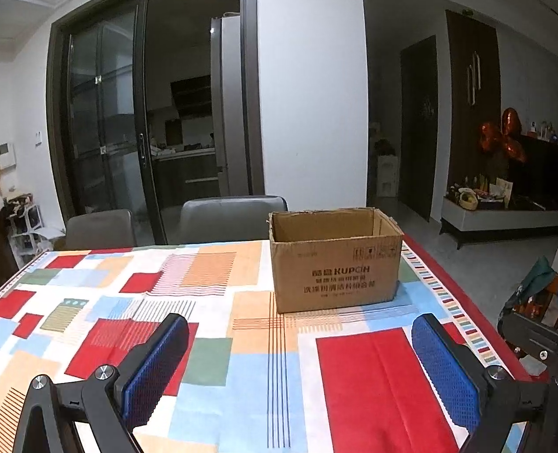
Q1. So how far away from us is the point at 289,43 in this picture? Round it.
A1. 122 cm

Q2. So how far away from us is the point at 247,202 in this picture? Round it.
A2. 87 cm

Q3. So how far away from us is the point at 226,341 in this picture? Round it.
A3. 43 cm

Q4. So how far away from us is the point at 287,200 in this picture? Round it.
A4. 156 cm

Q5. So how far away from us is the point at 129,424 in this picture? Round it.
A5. 6 cm

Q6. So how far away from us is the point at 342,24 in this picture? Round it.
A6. 116 cm

